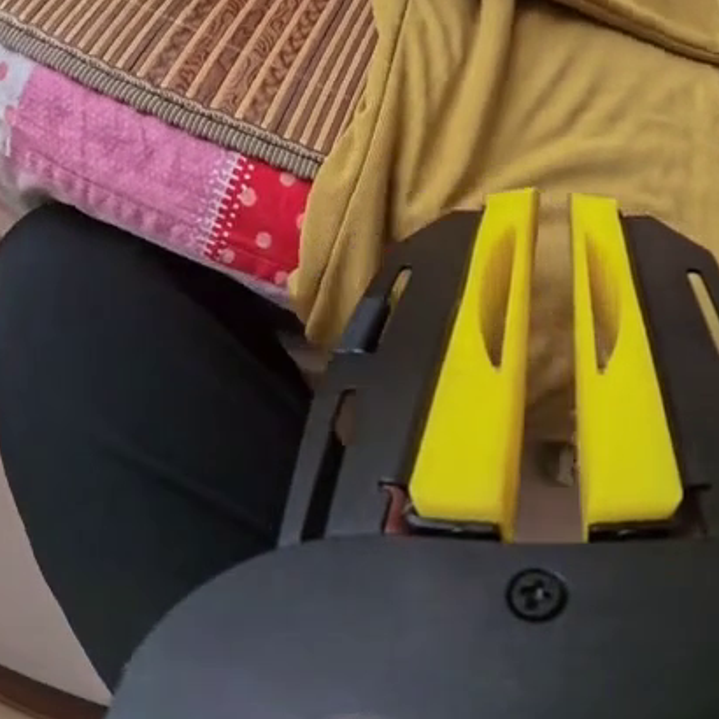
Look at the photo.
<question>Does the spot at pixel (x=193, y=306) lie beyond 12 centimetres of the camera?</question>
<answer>Yes.</answer>
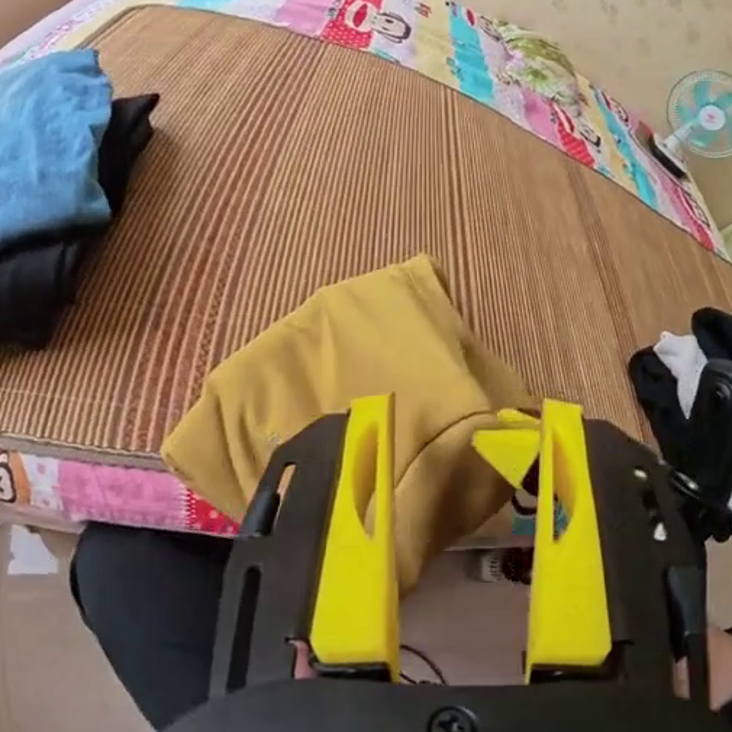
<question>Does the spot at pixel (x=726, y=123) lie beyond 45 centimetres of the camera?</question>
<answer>Yes.</answer>
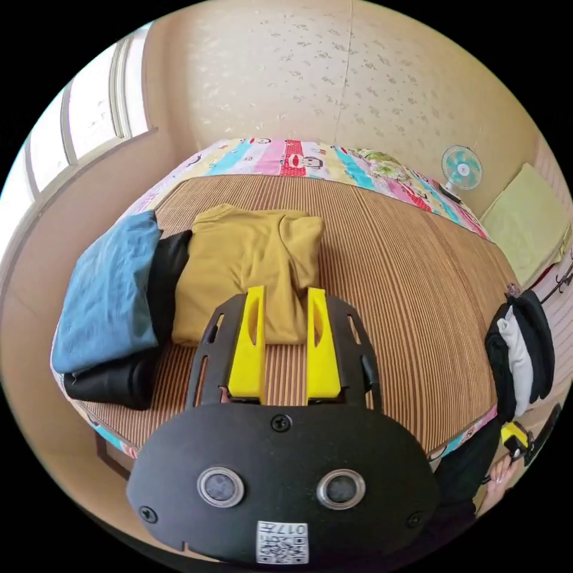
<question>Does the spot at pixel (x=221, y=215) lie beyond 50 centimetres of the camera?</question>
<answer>No.</answer>
